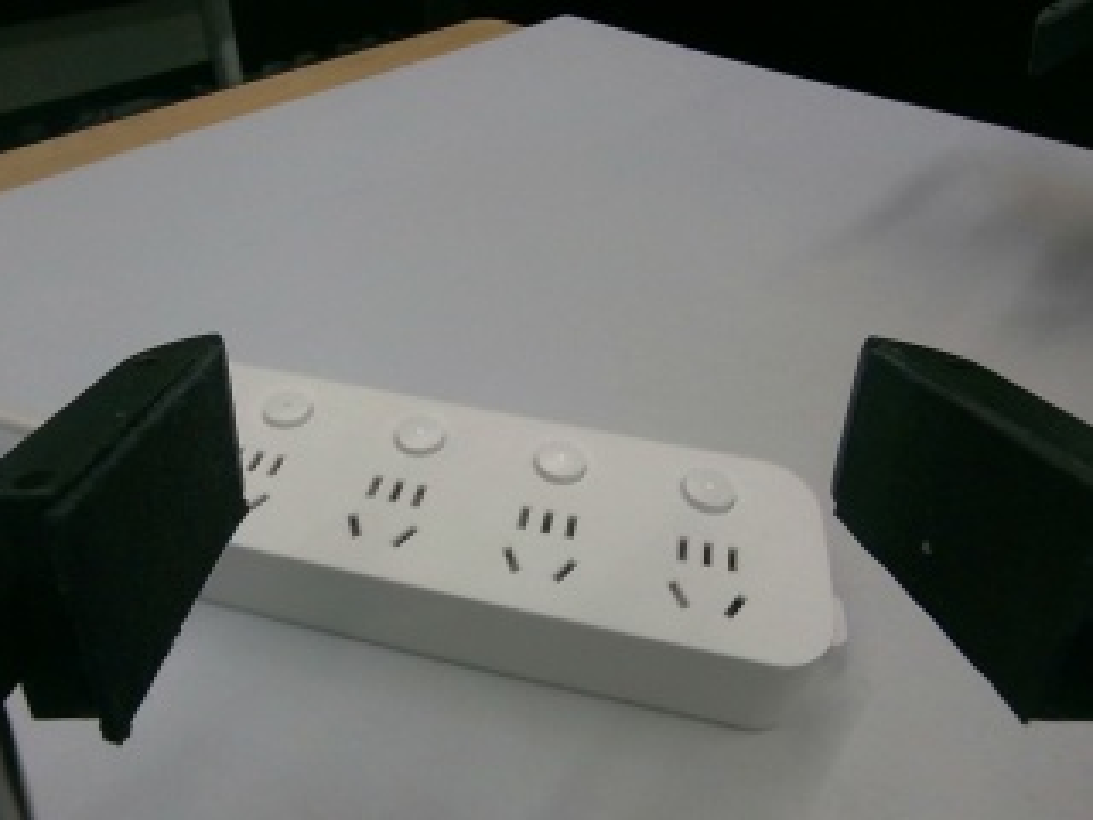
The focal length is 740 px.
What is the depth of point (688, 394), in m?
0.29
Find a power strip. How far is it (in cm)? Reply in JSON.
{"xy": [514, 541], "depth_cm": 19.4}
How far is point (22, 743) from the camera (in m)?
0.18
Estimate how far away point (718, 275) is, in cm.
35.3
